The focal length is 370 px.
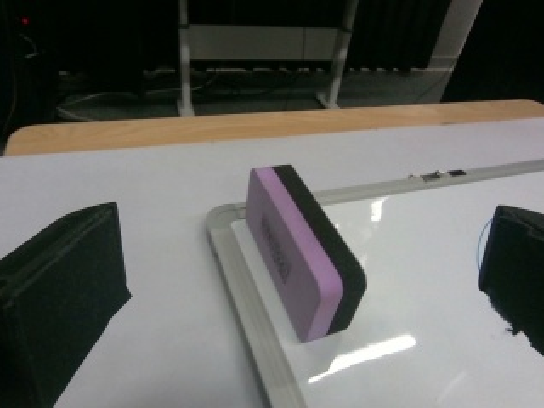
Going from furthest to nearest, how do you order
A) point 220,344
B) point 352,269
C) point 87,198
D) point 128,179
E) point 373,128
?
1. point 373,128
2. point 128,179
3. point 87,198
4. point 220,344
5. point 352,269

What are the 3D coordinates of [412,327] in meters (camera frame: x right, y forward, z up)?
(0.085, 0.224, -0.075)

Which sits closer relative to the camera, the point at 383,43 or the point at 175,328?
the point at 175,328

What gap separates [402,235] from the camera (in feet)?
0.944

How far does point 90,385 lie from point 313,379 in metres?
0.115

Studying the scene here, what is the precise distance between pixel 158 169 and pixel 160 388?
19.7cm

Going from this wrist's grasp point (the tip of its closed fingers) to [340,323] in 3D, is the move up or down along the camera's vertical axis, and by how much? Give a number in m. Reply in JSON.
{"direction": "down", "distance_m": 0.058}

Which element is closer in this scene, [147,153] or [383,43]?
[147,153]

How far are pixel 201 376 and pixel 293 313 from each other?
2.36 inches

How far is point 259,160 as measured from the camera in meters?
0.360

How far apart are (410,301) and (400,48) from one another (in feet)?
8.148

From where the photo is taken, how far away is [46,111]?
140.0cm

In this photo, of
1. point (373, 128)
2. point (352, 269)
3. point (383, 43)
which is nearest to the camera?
point (352, 269)

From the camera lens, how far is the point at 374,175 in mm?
362

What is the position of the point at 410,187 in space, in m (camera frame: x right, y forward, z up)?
(0.125, 0.335, 0.015)

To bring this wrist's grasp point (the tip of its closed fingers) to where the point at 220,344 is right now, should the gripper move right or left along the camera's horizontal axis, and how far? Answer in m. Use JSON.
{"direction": "left", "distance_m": 0.038}

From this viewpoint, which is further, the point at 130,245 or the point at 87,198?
the point at 87,198

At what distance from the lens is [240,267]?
243mm

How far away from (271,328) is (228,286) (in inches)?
1.54

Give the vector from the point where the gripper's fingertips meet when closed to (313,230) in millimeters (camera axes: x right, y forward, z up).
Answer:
(15, 91, -7)

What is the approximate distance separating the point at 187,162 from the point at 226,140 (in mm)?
80

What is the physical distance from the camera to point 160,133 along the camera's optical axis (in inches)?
16.29

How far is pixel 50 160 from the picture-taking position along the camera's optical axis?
0.325 m

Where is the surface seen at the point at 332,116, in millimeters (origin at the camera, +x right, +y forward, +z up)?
(80, 495, 117)

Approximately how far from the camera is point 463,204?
1.075ft

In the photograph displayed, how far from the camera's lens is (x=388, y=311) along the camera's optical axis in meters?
0.231

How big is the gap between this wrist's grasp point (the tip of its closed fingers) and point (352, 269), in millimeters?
82
